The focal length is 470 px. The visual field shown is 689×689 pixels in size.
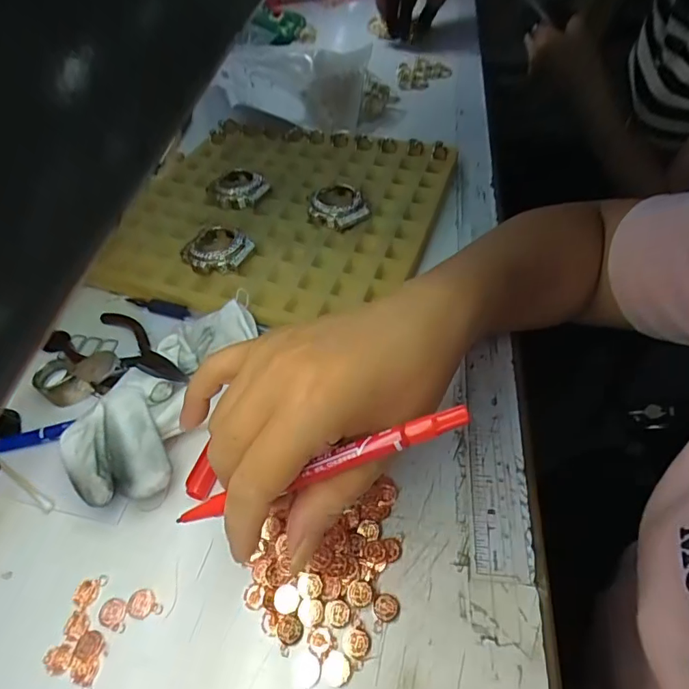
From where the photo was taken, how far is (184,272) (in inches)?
14.18

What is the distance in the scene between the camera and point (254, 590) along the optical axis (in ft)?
0.754

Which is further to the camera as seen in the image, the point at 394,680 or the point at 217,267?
the point at 217,267

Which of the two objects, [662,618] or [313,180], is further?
[313,180]

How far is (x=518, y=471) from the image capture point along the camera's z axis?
263 mm

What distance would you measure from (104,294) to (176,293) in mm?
69

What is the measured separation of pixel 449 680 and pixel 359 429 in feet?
0.393

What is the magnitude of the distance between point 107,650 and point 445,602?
0.519ft

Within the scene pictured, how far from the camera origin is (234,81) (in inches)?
23.24

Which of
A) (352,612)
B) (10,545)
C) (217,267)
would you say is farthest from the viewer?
(217,267)

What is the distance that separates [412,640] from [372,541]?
45 mm

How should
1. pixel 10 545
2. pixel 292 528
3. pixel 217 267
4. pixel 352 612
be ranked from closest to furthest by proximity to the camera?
pixel 292 528 → pixel 352 612 → pixel 10 545 → pixel 217 267

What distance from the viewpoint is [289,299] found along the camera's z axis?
336 mm

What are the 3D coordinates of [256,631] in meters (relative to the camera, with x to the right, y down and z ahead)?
(-0.041, 0.133, 0.220)

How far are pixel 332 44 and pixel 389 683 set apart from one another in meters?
1.225

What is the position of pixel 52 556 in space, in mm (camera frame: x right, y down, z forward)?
(-153, 111, 249)

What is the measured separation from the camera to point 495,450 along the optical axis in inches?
10.68

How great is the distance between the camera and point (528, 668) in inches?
8.07

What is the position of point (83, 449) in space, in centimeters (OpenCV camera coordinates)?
(-13.9, 5.6, 25.3)

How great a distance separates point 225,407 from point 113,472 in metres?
0.092

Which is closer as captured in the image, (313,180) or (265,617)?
(265,617)

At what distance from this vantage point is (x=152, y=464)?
0.253 metres

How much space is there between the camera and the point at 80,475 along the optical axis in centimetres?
24.7
